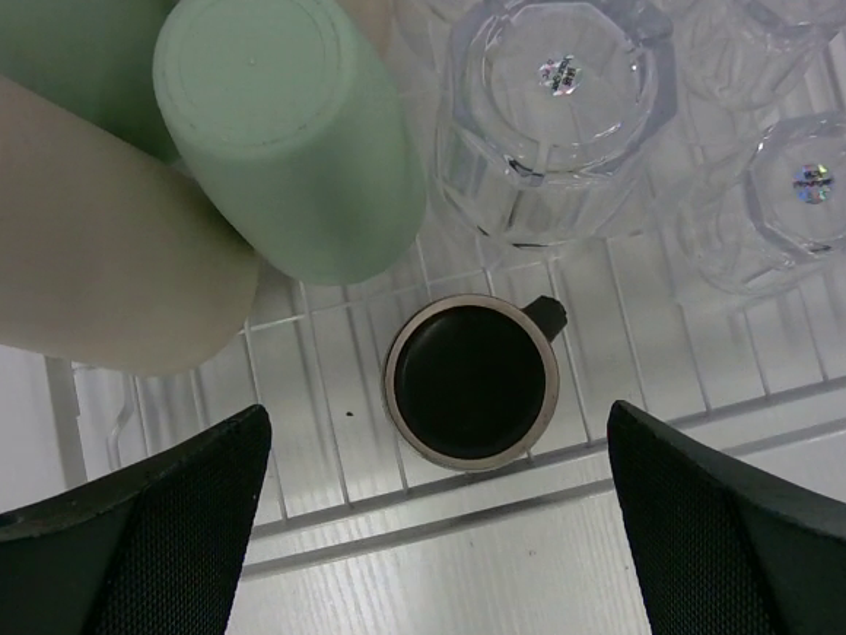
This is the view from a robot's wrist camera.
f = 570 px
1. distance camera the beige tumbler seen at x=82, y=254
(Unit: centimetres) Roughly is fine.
15 centimetres
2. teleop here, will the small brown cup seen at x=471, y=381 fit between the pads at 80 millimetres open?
Yes
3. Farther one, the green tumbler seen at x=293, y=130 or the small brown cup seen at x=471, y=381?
The small brown cup
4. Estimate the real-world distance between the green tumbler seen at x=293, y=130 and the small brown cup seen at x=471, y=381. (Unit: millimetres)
83 millimetres
